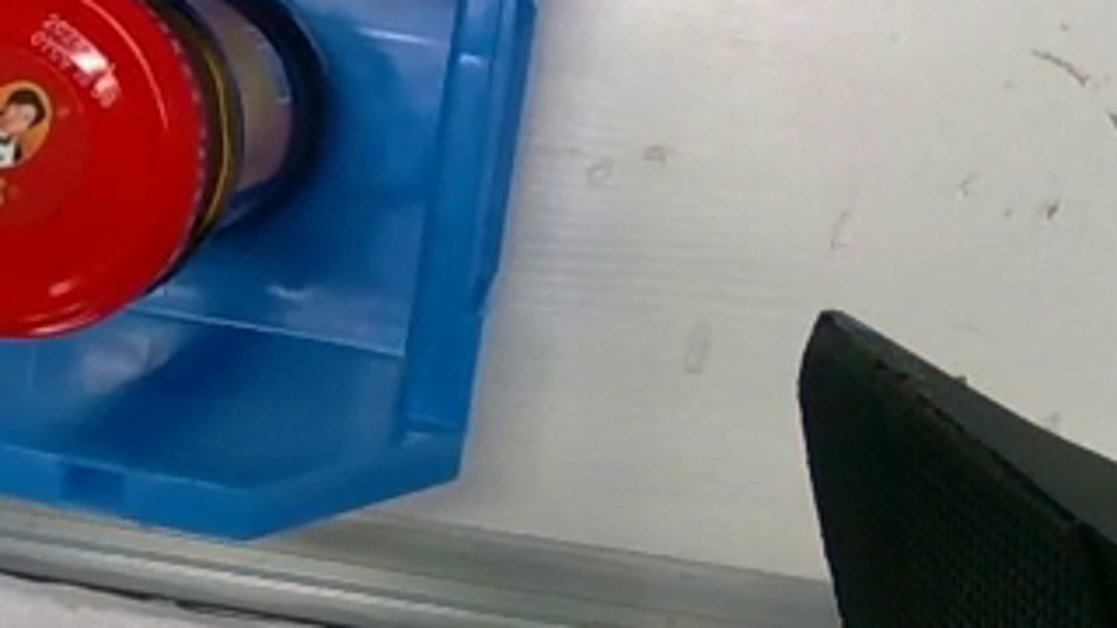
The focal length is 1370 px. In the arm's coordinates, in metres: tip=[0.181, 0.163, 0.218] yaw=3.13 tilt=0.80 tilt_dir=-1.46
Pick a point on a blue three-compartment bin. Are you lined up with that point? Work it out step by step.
Blue three-compartment bin: pixel (500, 85)
Spot straight below the gripper: (511, 196)
Offset right in the picture ≈ -0.002 m
Offset up in the picture ≈ 0.026 m
Picture right, in the arm's axes = (cos(yaw), sin(yaw)) = (cos(3.13), sin(3.13)) = (-1.000, 0.012)
Picture up, in the arm's axes = (-sin(yaw), cos(yaw)) = (-0.012, -1.000)
Move = offset right * picture right + offset up * picture up = -0.002 * (-1.000, 0.012) + 0.026 * (-0.012, -1.000) = (0.002, -0.026) m
New position = tip + move = (0.181, 0.163) + (0.002, -0.026) = (0.183, 0.137) m
Length of the move = sqrt(0.002^2 + (-0.026)^2) = 0.026 m
Lined up (within 0.02 m)? 0.026 >= 0.02, so no
